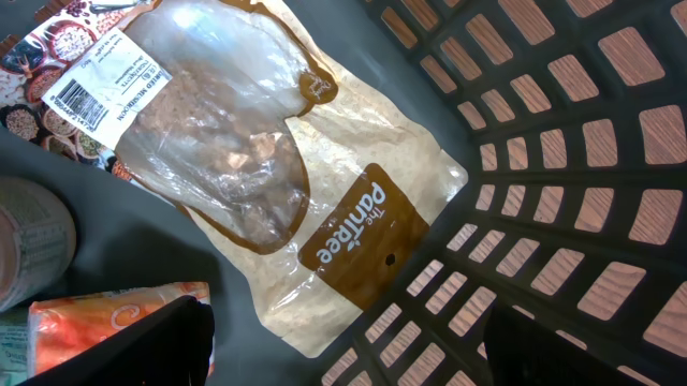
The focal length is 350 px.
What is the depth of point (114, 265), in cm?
19.6
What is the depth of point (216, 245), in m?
0.205
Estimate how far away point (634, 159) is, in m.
0.135
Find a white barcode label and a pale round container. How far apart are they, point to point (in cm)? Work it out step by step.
White barcode label: pixel (102, 91), depth ≈ 16.5 cm
Pale round container: pixel (26, 232), depth ≈ 15.1 cm
Offset in the image plane ≈ 7.0 cm
Depth offset = 16.5 - 15.1 = 1.4 cm
Distance = √(offset in the image plane² + depth offset²) = √(7.0² + 1.4²) = 7.1 cm
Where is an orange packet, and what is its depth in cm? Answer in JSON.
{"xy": [97, 311], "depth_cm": 15.7}
